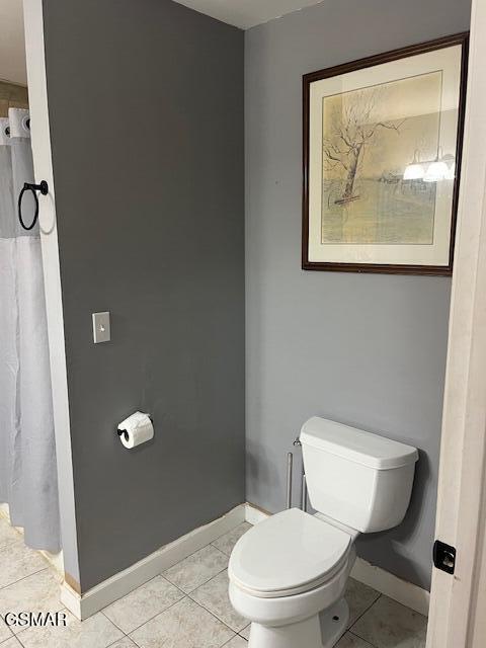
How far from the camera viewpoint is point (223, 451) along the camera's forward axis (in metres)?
2.46

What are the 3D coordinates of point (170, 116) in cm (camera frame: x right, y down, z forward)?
(-29, -84, 200)

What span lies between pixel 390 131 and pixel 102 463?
5.46ft

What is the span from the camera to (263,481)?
2521 mm

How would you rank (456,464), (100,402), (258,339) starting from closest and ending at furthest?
(456,464)
(100,402)
(258,339)

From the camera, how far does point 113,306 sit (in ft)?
6.26

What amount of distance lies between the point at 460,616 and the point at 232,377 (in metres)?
1.68

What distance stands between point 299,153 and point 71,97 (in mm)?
925

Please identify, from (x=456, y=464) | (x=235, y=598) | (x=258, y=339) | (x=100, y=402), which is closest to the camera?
(x=456, y=464)

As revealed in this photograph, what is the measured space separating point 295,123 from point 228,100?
0.34m

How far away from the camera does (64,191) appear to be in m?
1.72

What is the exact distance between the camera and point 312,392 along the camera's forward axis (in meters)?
2.22

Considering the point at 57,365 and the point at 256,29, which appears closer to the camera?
the point at 57,365

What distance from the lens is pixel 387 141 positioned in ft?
5.99

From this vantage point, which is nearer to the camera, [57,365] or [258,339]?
[57,365]

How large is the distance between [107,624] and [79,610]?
0.12m

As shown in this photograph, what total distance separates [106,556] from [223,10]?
2.26 m

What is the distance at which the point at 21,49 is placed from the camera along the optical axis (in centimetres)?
230

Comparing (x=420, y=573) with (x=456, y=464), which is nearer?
(x=456, y=464)

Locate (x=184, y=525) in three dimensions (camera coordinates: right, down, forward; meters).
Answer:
(-0.27, 0.95, 2.33)

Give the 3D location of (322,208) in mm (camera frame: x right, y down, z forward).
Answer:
(328, -479, 2051)

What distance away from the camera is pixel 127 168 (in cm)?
189

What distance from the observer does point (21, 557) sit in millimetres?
2307
